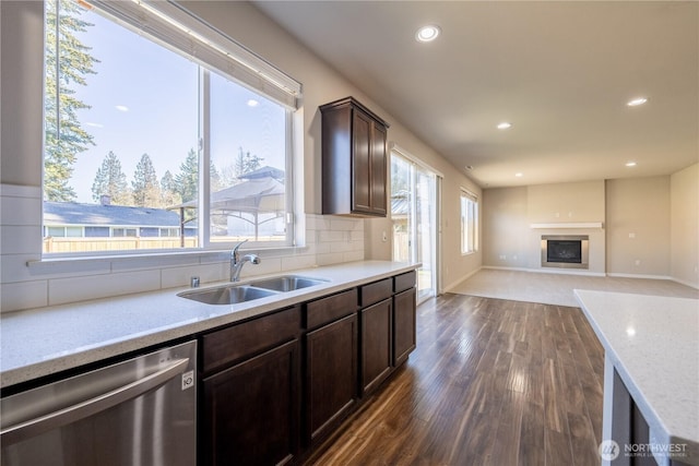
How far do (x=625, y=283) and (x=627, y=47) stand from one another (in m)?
6.75

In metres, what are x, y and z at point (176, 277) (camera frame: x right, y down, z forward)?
(-0.95, 0.25, 1.56)

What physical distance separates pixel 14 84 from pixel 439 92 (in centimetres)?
315

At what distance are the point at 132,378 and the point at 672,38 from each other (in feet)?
12.8

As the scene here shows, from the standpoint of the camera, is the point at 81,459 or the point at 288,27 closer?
the point at 81,459

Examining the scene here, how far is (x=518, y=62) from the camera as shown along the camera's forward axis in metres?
2.53

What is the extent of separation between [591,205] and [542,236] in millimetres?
1413

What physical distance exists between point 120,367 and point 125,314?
32cm

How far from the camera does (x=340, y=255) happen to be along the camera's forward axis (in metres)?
2.80

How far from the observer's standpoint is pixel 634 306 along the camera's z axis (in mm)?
1102

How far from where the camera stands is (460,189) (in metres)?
7.04

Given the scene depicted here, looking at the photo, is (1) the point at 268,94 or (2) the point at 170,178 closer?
(2) the point at 170,178

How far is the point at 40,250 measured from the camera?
1.15 m

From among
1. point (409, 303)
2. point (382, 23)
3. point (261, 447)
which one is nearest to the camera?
point (261, 447)

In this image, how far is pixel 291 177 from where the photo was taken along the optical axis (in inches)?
95.7

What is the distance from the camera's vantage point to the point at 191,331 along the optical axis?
0.97 metres

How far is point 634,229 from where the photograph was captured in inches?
298

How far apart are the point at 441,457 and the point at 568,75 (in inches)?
133

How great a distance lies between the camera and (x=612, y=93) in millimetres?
3012

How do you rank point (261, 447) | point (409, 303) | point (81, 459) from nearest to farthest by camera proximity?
point (81, 459) < point (261, 447) < point (409, 303)

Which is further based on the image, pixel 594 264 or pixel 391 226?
pixel 594 264

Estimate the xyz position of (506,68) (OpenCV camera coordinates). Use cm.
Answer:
(144, -152, 261)

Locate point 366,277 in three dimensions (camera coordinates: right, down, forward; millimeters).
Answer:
(116, 306, 1940)
